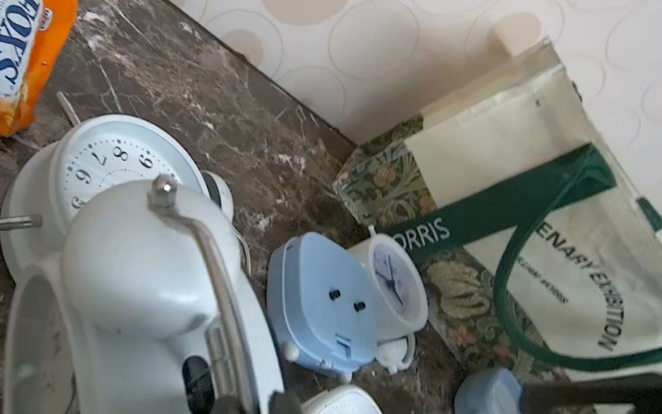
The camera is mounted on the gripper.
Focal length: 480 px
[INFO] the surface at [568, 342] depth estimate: 0.533 m
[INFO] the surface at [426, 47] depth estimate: 0.573 m
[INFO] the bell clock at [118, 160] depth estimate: 0.266 m
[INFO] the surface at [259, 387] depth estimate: 0.099 m
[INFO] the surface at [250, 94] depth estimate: 0.483 m
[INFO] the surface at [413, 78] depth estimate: 0.606 m
